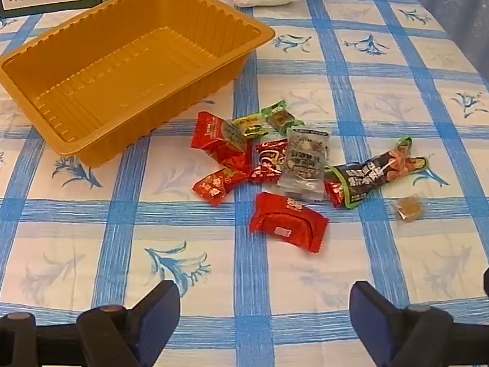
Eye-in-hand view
To drop the orange ribbed plastic tray near [111, 74] out of the shot soonest, which way should the camera pan, left or right?
right

With x increasing rightward, is the step dx from the image centre to the orange ribbed plastic tray near [111, 74] positive?
no

Which would more easily pass through a narrow gap, the red foil packet near [283, 217] or the orange ribbed plastic tray near [111, 74]?
the red foil packet

